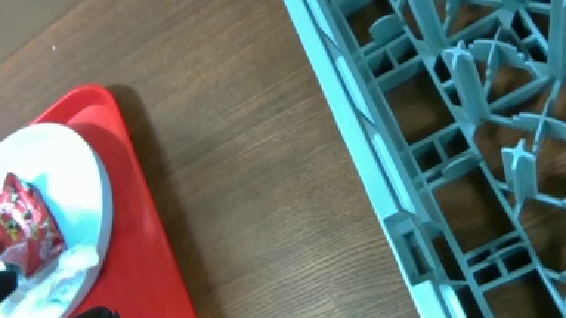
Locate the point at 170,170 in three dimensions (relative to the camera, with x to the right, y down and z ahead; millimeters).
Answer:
(-86, 9, 392)

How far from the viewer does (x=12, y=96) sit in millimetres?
519

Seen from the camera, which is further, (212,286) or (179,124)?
(179,124)

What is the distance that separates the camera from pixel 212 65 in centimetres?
40.0

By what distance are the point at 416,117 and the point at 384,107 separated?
0.071ft

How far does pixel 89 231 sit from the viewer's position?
403 millimetres

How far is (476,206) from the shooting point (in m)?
0.27

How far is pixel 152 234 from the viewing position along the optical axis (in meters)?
0.38

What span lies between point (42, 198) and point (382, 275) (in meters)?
0.30

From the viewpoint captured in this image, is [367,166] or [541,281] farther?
[541,281]

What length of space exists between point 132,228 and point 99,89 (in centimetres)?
12.7

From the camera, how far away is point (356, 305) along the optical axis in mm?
292

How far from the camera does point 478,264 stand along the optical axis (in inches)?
10.03

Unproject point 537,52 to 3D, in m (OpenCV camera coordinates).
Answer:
(0.150, -0.063, 0.264)

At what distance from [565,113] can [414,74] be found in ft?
0.31

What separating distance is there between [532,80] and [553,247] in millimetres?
97

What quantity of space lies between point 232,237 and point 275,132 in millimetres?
81

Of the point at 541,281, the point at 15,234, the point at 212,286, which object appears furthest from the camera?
the point at 15,234

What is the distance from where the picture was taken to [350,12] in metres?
0.34

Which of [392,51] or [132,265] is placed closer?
[392,51]

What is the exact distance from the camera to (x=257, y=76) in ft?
1.23

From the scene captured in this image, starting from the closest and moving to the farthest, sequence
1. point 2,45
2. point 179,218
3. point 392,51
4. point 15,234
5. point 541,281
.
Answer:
1. point 541,281
2. point 392,51
3. point 179,218
4. point 15,234
5. point 2,45

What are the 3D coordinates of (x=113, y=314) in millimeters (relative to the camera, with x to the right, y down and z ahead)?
(-32, 30, 97)
